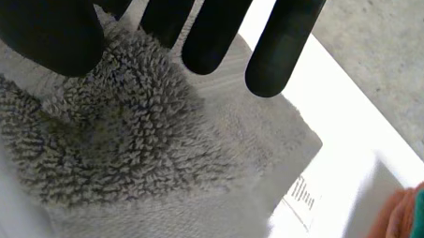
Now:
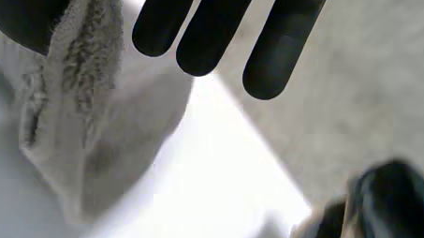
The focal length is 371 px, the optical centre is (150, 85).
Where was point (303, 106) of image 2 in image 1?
[399, 41]
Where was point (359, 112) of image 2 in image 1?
out of view
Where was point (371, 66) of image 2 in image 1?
out of view
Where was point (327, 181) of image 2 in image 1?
out of view
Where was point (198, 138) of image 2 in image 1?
[299, 80]
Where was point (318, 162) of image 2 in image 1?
[418, 100]
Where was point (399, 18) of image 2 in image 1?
out of view
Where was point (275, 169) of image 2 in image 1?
[370, 110]
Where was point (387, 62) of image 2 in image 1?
out of view
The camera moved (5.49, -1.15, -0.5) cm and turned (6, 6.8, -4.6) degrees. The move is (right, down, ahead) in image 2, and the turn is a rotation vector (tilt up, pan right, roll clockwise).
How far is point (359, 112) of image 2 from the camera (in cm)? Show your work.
In image 1: out of view, so can't triangulate
Depth by eye ≈ 51.8 cm
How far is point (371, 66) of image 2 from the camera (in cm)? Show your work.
In image 1: out of view, so can't triangulate
Depth by eye ≈ 50.2 cm
